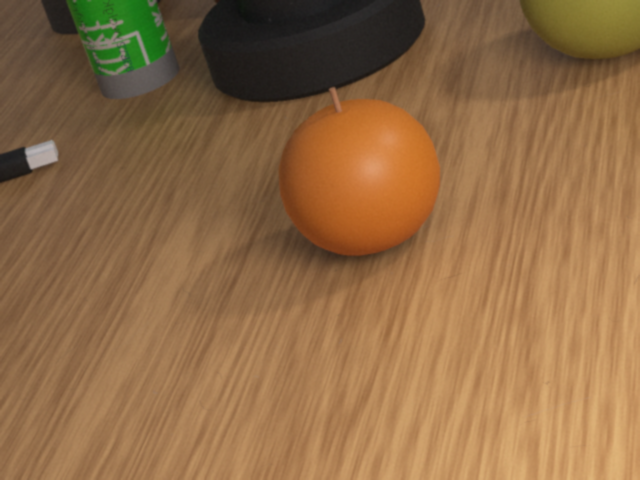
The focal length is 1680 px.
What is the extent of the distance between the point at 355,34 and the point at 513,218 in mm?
199

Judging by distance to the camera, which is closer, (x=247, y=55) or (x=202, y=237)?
(x=202, y=237)

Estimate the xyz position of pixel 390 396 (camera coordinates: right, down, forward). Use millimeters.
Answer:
(25, 56, 604)

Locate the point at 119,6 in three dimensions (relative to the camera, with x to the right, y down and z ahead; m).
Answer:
(-0.110, -0.128, 0.922)

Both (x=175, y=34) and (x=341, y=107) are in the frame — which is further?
(x=175, y=34)

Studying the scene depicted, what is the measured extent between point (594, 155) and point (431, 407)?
0.181 metres

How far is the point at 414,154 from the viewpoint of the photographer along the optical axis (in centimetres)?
67.3

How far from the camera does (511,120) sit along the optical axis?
77.7 cm

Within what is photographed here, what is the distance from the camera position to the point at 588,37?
776 millimetres

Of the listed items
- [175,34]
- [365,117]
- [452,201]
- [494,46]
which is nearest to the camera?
[365,117]

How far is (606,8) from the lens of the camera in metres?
0.764

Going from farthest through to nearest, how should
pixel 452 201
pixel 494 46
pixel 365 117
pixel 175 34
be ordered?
pixel 175 34
pixel 494 46
pixel 452 201
pixel 365 117

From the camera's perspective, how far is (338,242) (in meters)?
0.680

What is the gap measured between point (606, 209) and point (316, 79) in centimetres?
22.9

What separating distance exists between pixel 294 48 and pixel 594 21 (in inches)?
6.42

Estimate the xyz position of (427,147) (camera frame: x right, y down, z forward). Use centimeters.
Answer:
(4.4, -3.8, 68.2)

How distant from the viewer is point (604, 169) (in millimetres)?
709

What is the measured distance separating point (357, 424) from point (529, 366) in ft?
0.211

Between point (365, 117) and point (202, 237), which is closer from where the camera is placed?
point (365, 117)

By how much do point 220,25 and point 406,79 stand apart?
0.112 meters

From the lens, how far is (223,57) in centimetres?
87.8

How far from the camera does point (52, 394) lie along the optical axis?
0.675 meters

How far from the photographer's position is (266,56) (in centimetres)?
86.0
